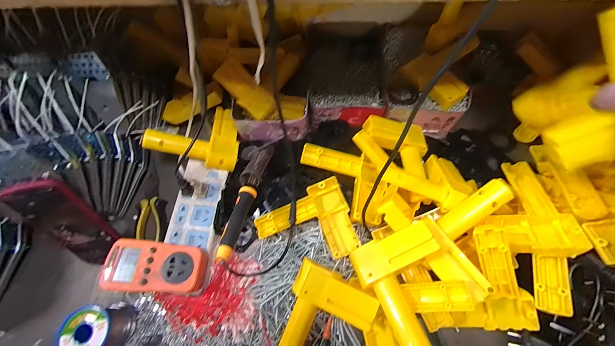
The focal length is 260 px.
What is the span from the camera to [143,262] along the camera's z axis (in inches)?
14.41

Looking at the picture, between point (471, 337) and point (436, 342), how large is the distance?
0.247 ft

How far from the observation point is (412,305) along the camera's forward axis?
0.333 meters

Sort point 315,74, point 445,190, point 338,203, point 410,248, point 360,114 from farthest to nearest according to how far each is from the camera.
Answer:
point 315,74
point 360,114
point 338,203
point 445,190
point 410,248

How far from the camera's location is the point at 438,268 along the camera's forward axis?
1.114 ft

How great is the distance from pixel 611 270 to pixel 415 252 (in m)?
0.231

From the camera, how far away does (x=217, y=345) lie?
14.99 inches

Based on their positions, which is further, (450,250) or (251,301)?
(251,301)

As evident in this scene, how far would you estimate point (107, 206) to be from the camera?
0.442m

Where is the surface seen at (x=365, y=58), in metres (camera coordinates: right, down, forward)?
(0.118, -0.232, 0.535)

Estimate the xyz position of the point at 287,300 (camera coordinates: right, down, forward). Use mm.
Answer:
(-30, 191, 394)

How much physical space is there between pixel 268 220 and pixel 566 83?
462 mm

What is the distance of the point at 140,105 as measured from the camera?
1.552 ft

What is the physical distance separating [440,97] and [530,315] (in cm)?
32.9

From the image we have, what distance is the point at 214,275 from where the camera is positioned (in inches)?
15.83

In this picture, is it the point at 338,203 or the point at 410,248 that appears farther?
the point at 338,203

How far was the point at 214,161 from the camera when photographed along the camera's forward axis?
17.78 inches

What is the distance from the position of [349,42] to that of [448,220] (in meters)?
0.403

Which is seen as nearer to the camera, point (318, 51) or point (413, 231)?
point (413, 231)

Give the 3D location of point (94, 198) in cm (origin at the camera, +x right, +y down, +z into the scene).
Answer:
(-33.8, 4.1, 41.8)

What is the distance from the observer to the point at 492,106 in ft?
1.743

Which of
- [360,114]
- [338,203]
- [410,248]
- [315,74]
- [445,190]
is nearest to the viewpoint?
[410,248]

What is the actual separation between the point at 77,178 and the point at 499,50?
794 mm
